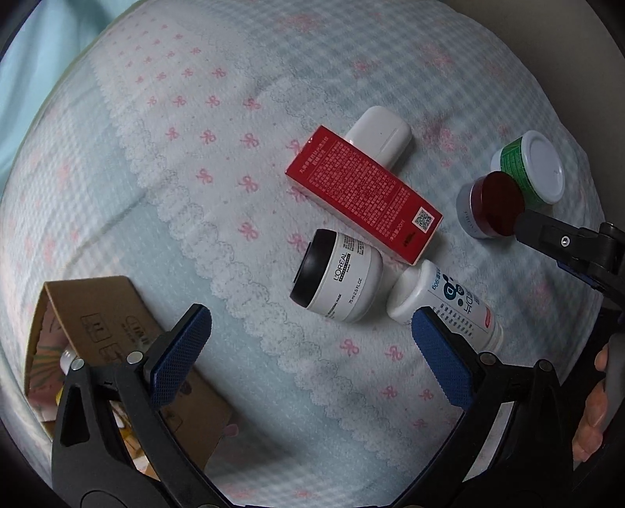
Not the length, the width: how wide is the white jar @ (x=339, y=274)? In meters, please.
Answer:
0.047
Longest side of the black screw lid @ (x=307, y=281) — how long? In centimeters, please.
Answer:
4.9
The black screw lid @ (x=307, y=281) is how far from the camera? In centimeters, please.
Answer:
13.6
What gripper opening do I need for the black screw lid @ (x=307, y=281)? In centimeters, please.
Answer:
1.5
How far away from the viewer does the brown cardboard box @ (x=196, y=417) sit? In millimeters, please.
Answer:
130
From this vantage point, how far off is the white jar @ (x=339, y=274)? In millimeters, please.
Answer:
133
